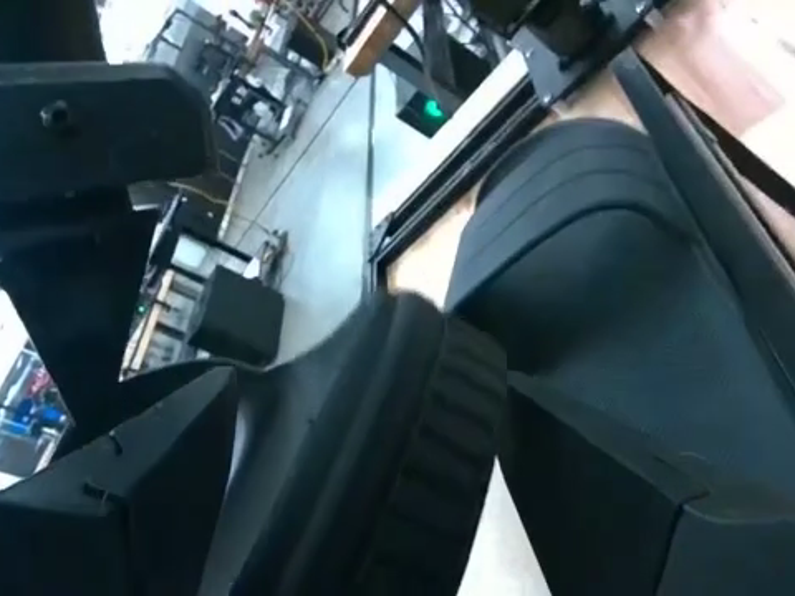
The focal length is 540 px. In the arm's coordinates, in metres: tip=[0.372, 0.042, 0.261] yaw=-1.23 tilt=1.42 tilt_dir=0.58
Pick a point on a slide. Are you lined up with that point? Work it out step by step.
Slide: at (404, 447)
Spot straight below the gripper: (682, 532)
Error right in the picture ≈ 0.015 m, ignoring height (the point only appears left of the landing spot because of the viewpoint)
Error up in the picture ≈ -0.027 m, ignoring height (the point only appears above the landing spot because of the viewpoint)
Picture right, in the arm's axes = (cos(yaw), sin(yaw)) = (cos(-1.23), sin(-1.23)) = (0.334, -0.942)
Picture up, in the arm's axes = (-sin(yaw), cos(yaw)) = (0.942, 0.334)
Move = error right × picture right + error up × picture up = 0.015 × (0.334, -0.942) + (-0.027) × (0.942, 0.334) = (-0.020, -0.023) m
Goal = tip + move = (0.372, 0.042) + (-0.020, -0.023) = (0.352, 0.019) m
Distance to move = √((-0.020)² + (-0.023)²) = 0.030 m
Lined up (within 0.02 m)? 0.030 ≥ 0.02, so no
